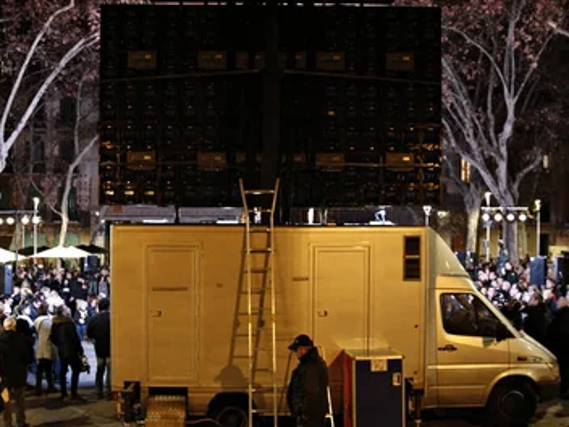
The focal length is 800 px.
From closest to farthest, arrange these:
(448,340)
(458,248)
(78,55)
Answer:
1. (448,340)
2. (78,55)
3. (458,248)

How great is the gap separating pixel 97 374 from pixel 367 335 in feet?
18.6

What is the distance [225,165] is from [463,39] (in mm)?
26753

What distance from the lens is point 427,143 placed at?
37.3 feet

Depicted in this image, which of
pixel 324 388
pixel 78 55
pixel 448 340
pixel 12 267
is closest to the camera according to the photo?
pixel 324 388

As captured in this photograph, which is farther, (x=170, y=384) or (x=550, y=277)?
(x=550, y=277)

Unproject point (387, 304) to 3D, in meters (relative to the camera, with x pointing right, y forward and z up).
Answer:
(1.30, 10.05, -1.16)

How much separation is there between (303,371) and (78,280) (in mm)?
17621

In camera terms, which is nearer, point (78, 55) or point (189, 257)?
point (189, 257)

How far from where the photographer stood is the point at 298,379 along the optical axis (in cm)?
873

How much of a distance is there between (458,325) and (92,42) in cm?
2141

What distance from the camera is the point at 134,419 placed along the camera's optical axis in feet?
31.9

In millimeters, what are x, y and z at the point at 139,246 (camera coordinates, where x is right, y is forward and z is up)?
(-1780, 9776, -409)

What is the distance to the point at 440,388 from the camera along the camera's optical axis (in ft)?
35.3

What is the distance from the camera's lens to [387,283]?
10048mm

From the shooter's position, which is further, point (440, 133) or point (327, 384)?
point (440, 133)

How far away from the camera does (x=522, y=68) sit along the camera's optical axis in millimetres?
39895

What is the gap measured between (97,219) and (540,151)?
83.5 feet

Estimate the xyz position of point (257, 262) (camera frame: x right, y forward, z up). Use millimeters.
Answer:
(-334, 9939, -618)

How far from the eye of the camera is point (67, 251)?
24.4m

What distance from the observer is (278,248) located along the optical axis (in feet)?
32.6

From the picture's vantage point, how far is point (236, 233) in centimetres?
991

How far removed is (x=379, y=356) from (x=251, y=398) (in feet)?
5.28
